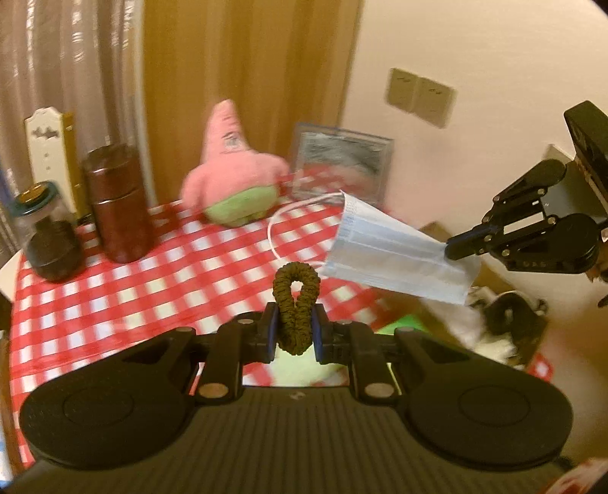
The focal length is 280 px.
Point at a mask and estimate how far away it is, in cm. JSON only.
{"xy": [391, 253], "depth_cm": 23.3}
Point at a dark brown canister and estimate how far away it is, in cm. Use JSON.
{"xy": [117, 205], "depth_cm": 38.5}
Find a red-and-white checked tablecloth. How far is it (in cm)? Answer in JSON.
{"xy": [151, 281], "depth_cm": 43.1}
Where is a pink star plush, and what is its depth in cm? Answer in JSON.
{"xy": [231, 179], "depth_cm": 48.9}
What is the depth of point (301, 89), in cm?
60.1
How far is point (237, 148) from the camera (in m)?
0.52
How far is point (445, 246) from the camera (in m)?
0.24
